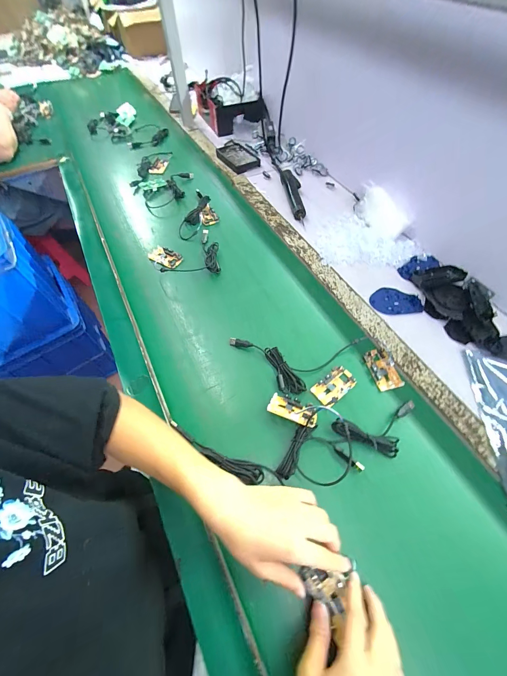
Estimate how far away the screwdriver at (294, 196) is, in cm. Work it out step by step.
Edges: (284, 169), (303, 223)
Physical size parallel to the image plane ≈ 16.3 cm
Size in pixels = √((303 - 284)² + (223 - 169)²) = 57 px
Focal length ≈ 270 px
Distance from the camera = focal length · physical size / size in pixels = 270 · 16.3 / 57 = 77.2 cm
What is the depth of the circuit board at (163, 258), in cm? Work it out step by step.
Edges: (151, 250), (179, 265)
Physical size parallel to the image plane ≈ 7.7 cm
Size in pixels = √((179 - 151)² + (265 - 250)²) = 32 px
Distance from the camera = focal length · physical size / size in pixels = 270 · 7.7 / 32 = 65.0 cm
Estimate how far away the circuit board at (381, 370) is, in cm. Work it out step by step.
Edges: (373, 349), (393, 390)
Physical size parallel to the image plane ≈ 8.4 cm
Size in pixels = √((393 - 373)² + (390 - 349)²) = 46 px
Distance from the camera = focal length · physical size / size in pixels = 270 · 8.4 / 46 = 49.3 cm
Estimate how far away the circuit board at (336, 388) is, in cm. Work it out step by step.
Edges: (318, 400), (350, 372)
Physical size parallel to the image plane ≈ 7.6 cm
Size in pixels = √((350 - 318)² + (400 - 372)²) = 43 px
Distance from the camera = focal length · physical size / size in pixels = 270 · 7.6 / 43 = 47.7 cm
